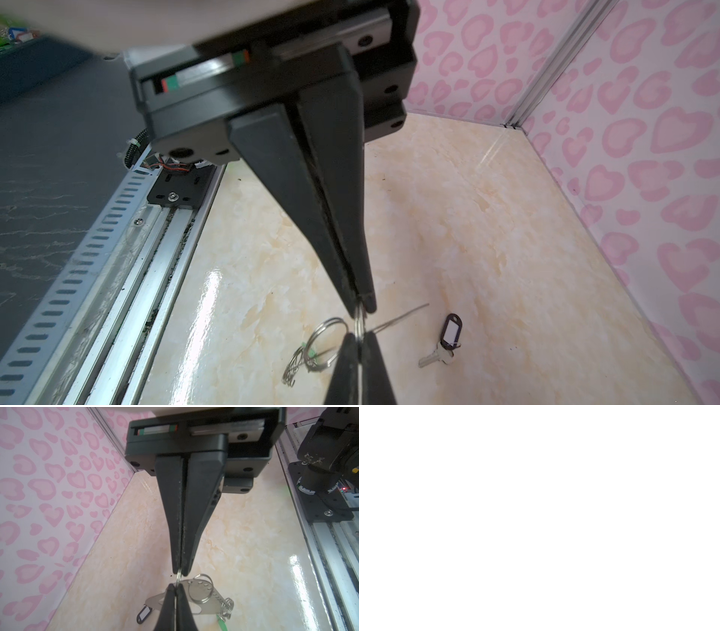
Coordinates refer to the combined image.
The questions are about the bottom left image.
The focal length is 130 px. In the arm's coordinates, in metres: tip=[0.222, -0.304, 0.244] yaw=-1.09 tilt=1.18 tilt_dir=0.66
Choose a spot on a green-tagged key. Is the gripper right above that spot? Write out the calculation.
Green-tagged key: pixel (222, 622)
Going straight down, the gripper lands at: (216, 614)
Error right in the picture ~ 0.010 m
Error up in the picture ~ -0.012 m
Picture right, in the arm's axes = (cos(yaw), sin(yaw)) = (cos(-1.09), sin(-1.09)) = (0.462, -0.887)
Picture up, in the arm's axes = (-sin(yaw), cos(yaw)) = (0.887, 0.462)
Move = error right * picture right + error up * picture up = 0.010 * (0.462, -0.887) + (-0.012) * (0.887, 0.462) = (-0.006, -0.014) m
Target = tip + move = (0.222, -0.304) + (-0.006, -0.014) = (0.216, -0.318) m
Distance to move = sqrt((-0.006)**2 + (-0.014)**2) = 0.015 m
Lined up (within 0.02 m)? 0.015 < 0.02, so yes
